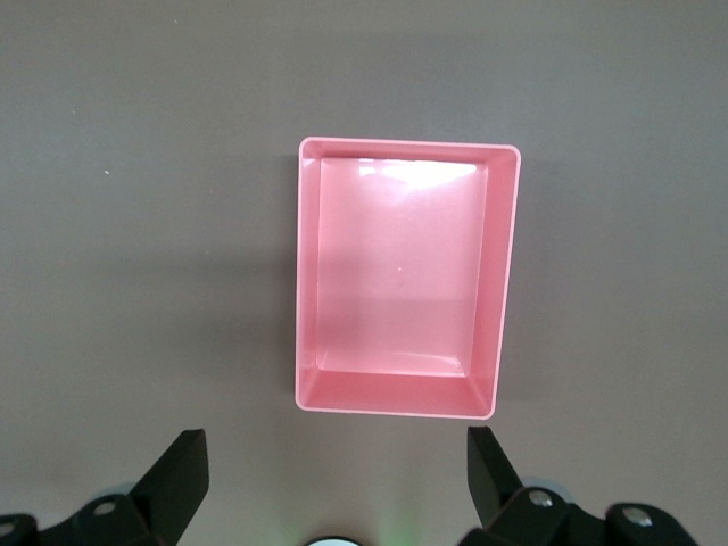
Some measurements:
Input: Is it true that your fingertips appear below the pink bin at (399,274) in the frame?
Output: Yes.
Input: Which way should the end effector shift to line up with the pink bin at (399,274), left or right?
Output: Right.
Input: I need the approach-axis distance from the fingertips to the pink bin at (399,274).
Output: 44.1 centimeters.
